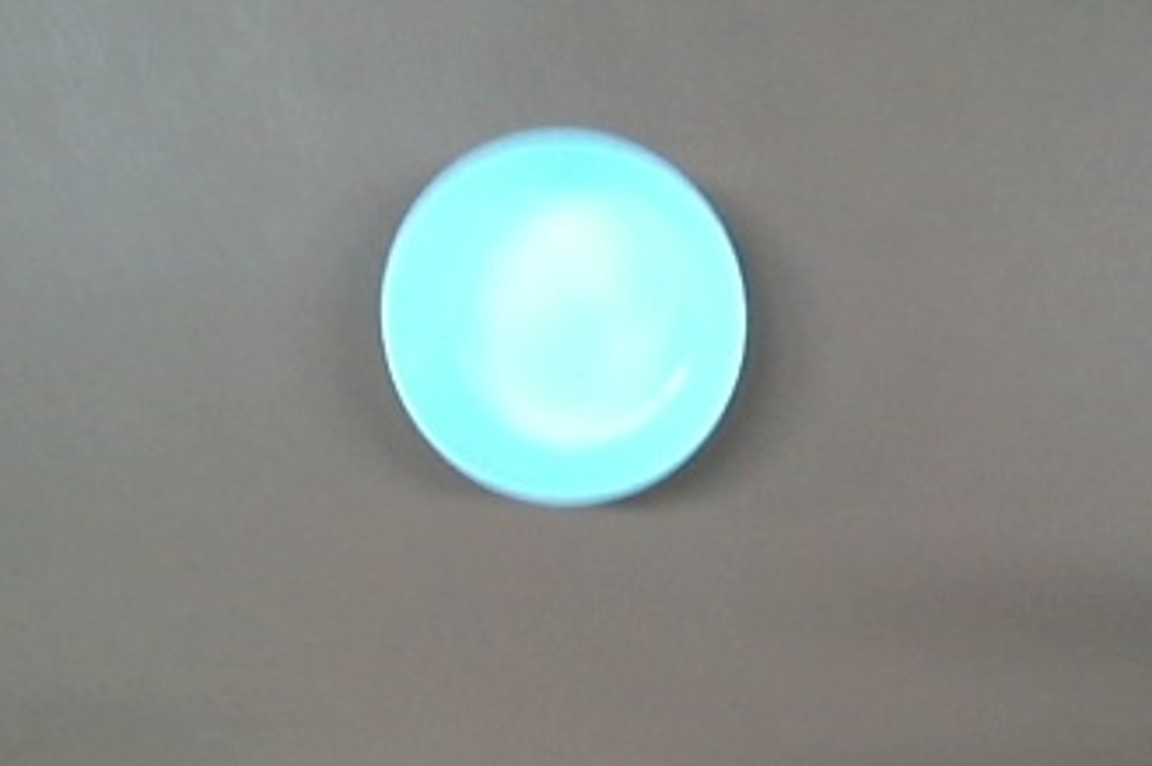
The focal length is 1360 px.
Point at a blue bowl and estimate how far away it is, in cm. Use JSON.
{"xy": [565, 316], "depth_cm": 47.7}
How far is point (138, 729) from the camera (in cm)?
51.4
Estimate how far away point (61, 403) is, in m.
0.493
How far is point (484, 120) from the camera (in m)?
0.476
